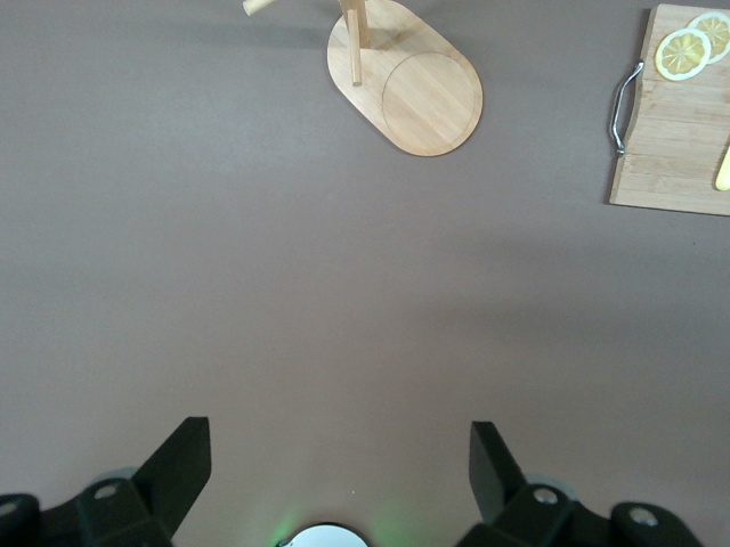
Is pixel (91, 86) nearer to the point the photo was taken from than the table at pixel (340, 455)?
yep
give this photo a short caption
wooden stand and cutting board on a grey surface
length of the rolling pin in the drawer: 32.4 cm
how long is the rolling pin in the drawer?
the rolling pin is 32.4 cm long.
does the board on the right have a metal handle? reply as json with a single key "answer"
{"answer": "yes"}
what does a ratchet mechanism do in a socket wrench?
it lets the handle swing back freely while turning the fastener in only one direction.
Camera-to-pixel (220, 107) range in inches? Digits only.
23.1
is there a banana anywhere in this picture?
no, there's no banana in view.
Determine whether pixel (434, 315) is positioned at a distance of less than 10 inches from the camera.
nope
